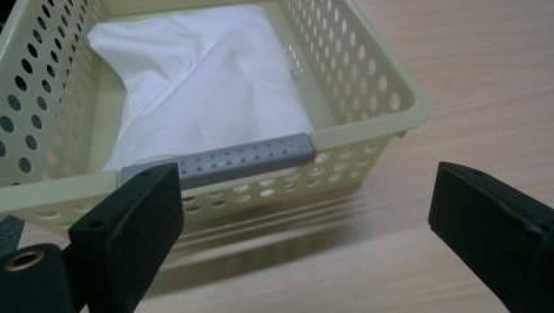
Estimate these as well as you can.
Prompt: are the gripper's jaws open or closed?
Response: open

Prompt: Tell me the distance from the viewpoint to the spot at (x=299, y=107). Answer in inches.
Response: roughly 8.8 inches

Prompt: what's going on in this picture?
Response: a black gripper is held open near a pale perforated plastic basket with a white cloth inside, on a light wooden surface.

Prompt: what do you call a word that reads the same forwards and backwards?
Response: it's called a palindrome.

